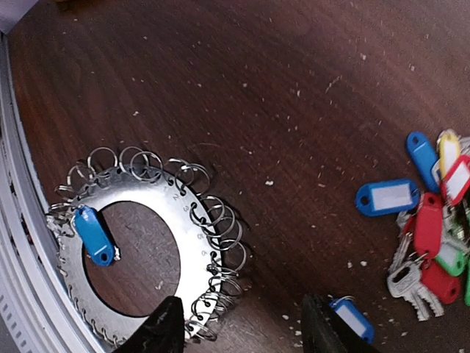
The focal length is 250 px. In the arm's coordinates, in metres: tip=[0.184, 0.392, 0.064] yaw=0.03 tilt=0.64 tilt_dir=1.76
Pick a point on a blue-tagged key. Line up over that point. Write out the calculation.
Blue-tagged key: pixel (393, 196)
Going straight down, the gripper lands at: (252, 281)
Offset right in the picture ≈ 0.096 m
Offset up in the picture ≈ 0.048 m
Picture right, in the arm's axes = (cos(yaw), sin(yaw)) = (cos(0.03), sin(0.03)) = (1.000, 0.030)
Picture up, in the arm's axes = (-sin(yaw), cos(yaw)) = (-0.030, 1.000)
Move = offset right * picture right + offset up * picture up = 0.096 * (1.000, 0.030) + 0.048 * (-0.030, 1.000) = (0.095, 0.051) m
Target = tip + move = (0.184, 0.392) + (0.095, 0.051) = (0.279, 0.443) m
Length of the move = sqrt(0.095^2 + 0.051^2) = 0.108 m
Lined up before the move (within 0.02 m)? 0.108 >= 0.02, so no
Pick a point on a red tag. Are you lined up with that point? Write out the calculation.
Red tag: pixel (428, 229)
Going straight down, the gripper lands at: (252, 281)
Offset right in the picture ≈ 0.119 m
Offset up in the picture ≈ 0.023 m
Picture right, in the arm's axes = (cos(yaw), sin(yaw)) = (cos(0.03), sin(0.03)) = (1.000, 0.030)
Picture up, in the arm's axes = (-sin(yaw), cos(yaw)) = (-0.030, 1.000)
Move = offset right * picture right + offset up * picture up = 0.119 * (1.000, 0.030) + 0.023 * (-0.030, 1.000) = (0.118, 0.027) m
Target = tip + move = (0.184, 0.392) + (0.118, 0.027) = (0.302, 0.419) m
Length of the move = sqrt(0.118^2 + 0.027^2) = 0.121 m
Lined up (within 0.02 m)? 0.121 >= 0.02, so no
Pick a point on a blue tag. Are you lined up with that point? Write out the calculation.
Blue tag: pixel (97, 243)
Going straight down, the gripper lands at: (252, 281)
Offset right in the picture ≈ -0.113 m
Offset up in the picture ≈ 0.021 m
Picture right, in the arm's axes = (cos(yaw), sin(yaw)) = (cos(0.03), sin(0.03)) = (1.000, 0.030)
Picture up, in the arm's axes = (-sin(yaw), cos(yaw)) = (-0.030, 1.000)
Move = offset right * picture right + offset up * picture up = -0.113 * (1.000, 0.030) + 0.021 * (-0.030, 1.000) = (-0.114, 0.018) m
Target = tip + move = (0.184, 0.392) + (-0.114, 0.018) = (0.070, 0.410) m
Length of the move = sqrt((-0.114)^2 + 0.018^2) = 0.115 m
Lined up (within 0.02 m)? 0.115 >= 0.02, so no
